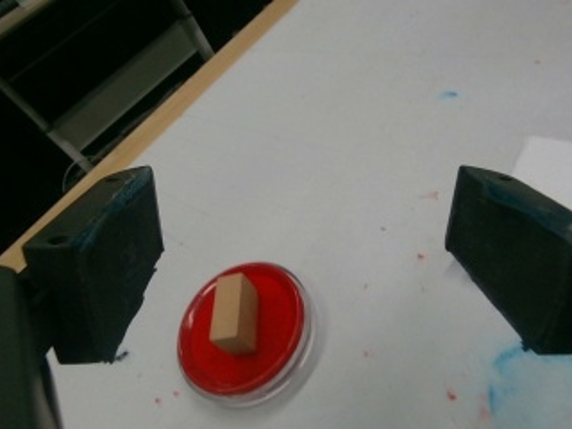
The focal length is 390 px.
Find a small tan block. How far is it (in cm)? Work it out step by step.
Pixel: (235, 301)
Endpoints: (233, 274), (233, 353)
Apparent span = 353 - 274 = 79 px
Actual span ≈ 3.9 cm
Depth = focal length * actual span / apparent span = 390 * 3.9 / 79 = 19.3 cm
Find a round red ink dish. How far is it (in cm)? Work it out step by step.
Pixel: (238, 379)
Endpoints: (193, 388), (300, 282)
Apparent span = sqrt((300 - 193)^2 + (388 - 282)^2) = 151 px
Actual span ≈ 7.7 cm
Depth = focal length * actual span / apparent span = 390 * 7.7 / 151 = 19.9 cm
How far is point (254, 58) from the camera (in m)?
0.445
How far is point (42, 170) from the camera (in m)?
1.511
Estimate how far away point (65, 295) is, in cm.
7.0
